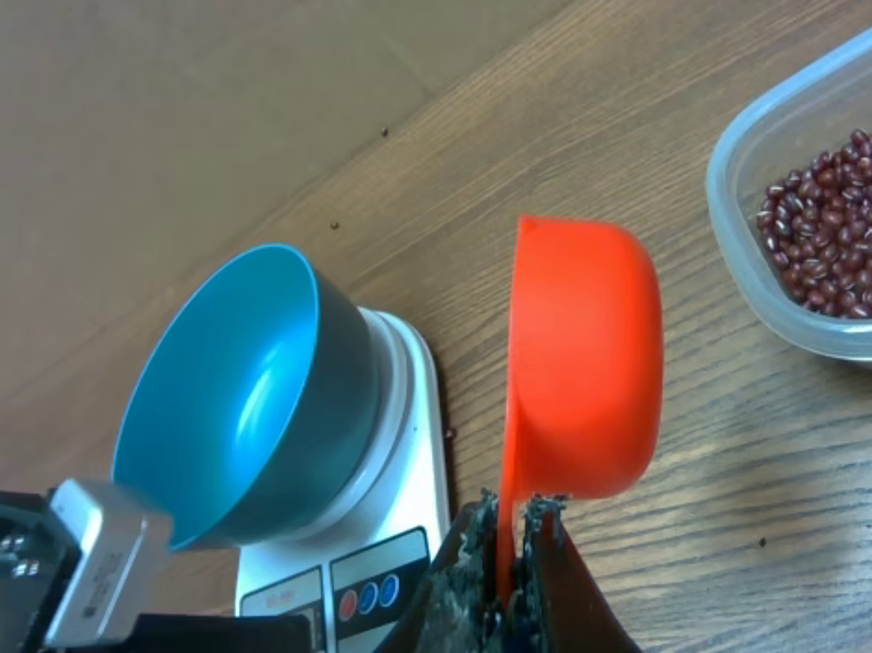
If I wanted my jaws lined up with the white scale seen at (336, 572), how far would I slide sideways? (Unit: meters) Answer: left by 0.100 m
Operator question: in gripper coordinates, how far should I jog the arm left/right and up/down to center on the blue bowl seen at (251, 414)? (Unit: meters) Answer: left by 0.176 m and down by 0.146 m
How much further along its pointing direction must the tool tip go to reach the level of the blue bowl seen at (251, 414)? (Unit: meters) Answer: 0.251 m
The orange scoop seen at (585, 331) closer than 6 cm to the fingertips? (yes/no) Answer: yes
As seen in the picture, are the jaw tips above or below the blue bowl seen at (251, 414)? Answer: below
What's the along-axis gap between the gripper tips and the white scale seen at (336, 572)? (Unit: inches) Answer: 6.3 in
